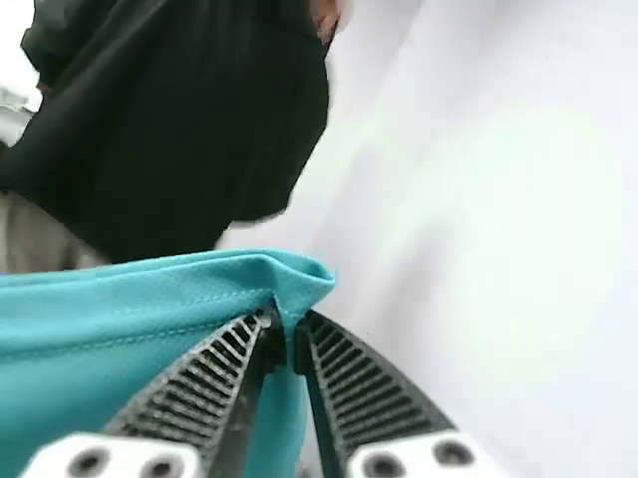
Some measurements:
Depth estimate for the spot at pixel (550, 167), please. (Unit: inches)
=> 29.0 inches
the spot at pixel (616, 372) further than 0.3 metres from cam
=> Yes
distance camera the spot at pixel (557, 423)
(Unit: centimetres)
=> 57.9 centimetres
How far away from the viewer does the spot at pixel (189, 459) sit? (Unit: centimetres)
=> 7.2 centimetres
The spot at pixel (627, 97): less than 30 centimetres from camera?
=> No
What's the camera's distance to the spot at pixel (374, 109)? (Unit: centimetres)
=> 126.2 centimetres
